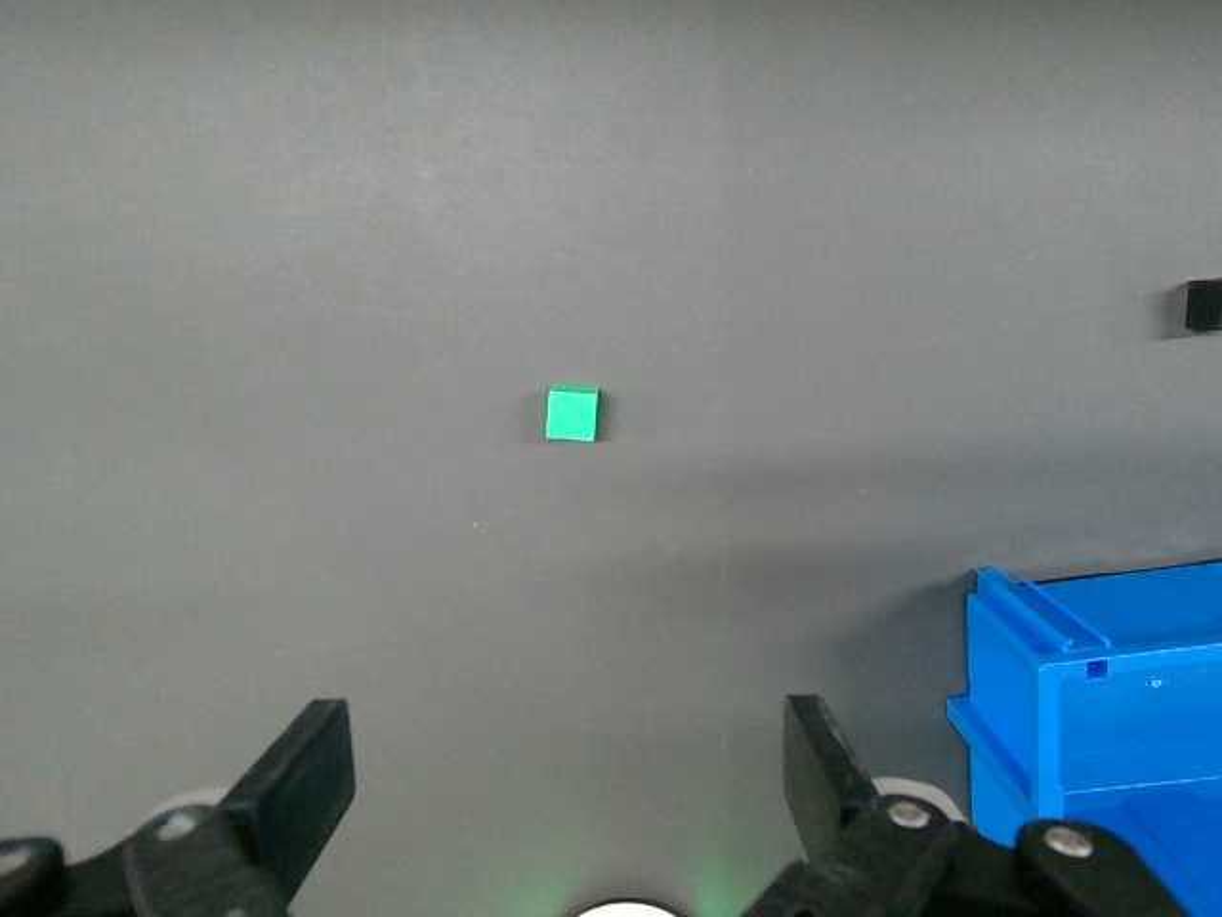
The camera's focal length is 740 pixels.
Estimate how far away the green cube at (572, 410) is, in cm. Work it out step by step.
Real size ≈ 3.9 cm
Opposite edges: (572, 386), (572, 440)
Apparent size = 440 - 386 = 54 px
Distance = focal length · real size / apparent size = 740 · 3.9 / 54 = 53.4 cm
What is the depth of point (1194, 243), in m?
0.530
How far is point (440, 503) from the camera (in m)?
0.589
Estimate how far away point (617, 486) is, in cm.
58.5
